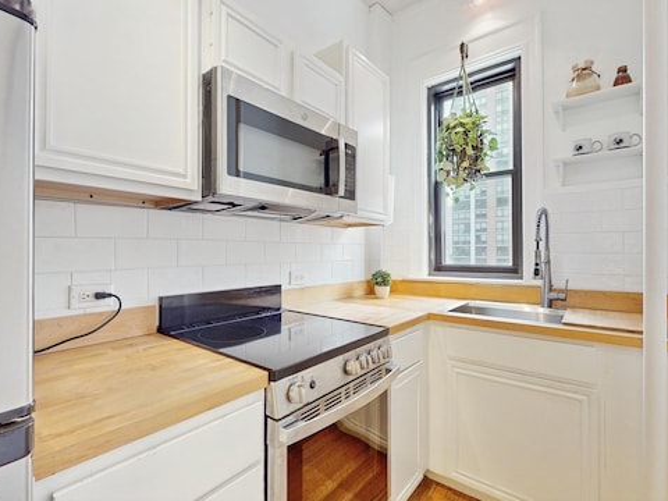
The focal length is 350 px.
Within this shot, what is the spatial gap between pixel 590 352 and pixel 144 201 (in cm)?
177

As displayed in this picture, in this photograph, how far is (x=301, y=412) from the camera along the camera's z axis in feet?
3.28

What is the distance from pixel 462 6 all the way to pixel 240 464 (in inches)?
111

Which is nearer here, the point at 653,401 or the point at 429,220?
the point at 653,401

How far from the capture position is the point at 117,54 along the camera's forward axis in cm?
96

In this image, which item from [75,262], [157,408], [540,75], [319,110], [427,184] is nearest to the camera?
[157,408]

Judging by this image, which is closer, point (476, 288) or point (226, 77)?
point (226, 77)

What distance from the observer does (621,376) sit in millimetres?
1337

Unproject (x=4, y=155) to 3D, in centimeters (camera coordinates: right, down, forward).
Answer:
(-41, -12, 43)

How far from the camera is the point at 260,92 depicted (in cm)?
124

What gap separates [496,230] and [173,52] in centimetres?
202

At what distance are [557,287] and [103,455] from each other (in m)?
2.13

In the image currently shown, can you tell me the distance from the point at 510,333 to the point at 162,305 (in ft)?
4.76

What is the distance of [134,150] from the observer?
99 cm

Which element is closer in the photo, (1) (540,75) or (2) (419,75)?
(1) (540,75)

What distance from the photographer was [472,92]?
243 cm

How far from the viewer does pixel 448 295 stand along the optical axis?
2299 mm

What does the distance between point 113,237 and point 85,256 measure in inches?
4.3

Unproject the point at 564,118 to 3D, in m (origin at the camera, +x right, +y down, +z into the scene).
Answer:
(1.27, -0.73, 1.99)

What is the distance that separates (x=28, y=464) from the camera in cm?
46

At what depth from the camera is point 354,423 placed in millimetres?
1241

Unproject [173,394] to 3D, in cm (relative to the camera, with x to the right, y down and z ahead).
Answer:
(-36, 32, 77)

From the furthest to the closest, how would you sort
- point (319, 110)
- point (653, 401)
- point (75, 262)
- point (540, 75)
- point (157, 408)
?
point (540, 75) → point (319, 110) → point (75, 262) → point (653, 401) → point (157, 408)
